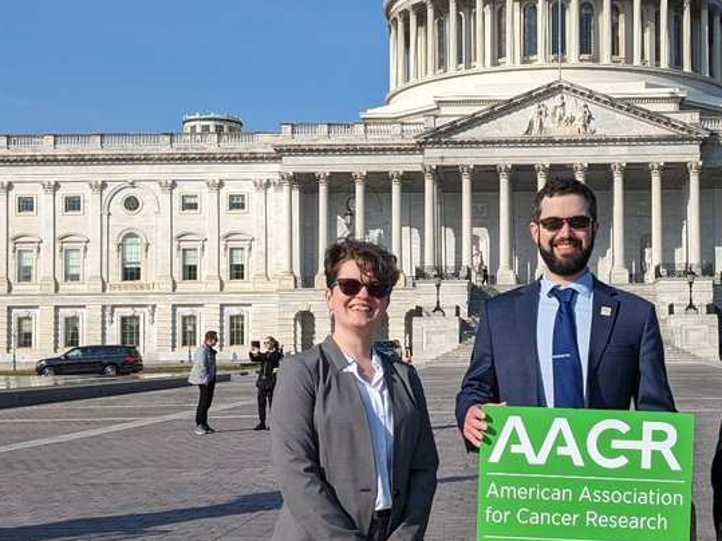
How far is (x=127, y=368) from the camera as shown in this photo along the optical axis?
64.6 metres

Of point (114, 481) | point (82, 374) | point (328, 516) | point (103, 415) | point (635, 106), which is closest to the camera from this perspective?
point (328, 516)

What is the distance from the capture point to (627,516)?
526 centimetres

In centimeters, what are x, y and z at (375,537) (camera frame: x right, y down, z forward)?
(6, 106, 515)

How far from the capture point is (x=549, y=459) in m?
5.31

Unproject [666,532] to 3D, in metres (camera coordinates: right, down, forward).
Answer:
(1.27, 1.09, 5.23)

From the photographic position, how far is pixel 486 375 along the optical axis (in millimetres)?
5702

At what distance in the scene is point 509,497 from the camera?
5292 mm

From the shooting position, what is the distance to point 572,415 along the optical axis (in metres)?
5.27

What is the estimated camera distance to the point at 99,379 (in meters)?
60.1

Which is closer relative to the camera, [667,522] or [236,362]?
[667,522]

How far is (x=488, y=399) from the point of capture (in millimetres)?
5682

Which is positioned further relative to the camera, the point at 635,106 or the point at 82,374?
the point at 635,106

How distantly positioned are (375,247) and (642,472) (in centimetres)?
146

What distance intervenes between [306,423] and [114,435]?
2175 cm

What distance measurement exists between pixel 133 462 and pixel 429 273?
55.6m

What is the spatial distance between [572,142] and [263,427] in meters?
53.4

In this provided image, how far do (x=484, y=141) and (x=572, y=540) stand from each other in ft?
246

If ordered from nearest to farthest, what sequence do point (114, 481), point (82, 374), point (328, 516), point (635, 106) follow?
point (328, 516), point (114, 481), point (82, 374), point (635, 106)

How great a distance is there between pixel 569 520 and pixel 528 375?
644 mm

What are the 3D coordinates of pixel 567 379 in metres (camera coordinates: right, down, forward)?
(0.88, 0.47, 5.43)

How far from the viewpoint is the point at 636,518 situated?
17.2ft
